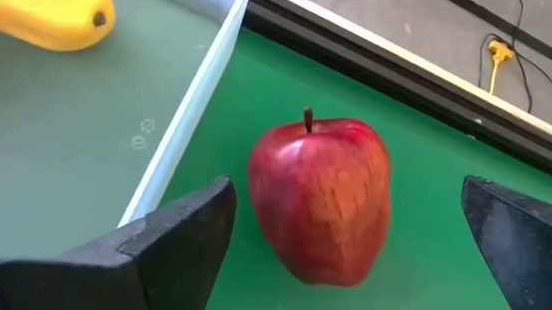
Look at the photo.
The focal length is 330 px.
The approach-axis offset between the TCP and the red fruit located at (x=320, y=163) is 1.9 centimeters.
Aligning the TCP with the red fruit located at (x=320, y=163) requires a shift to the left.
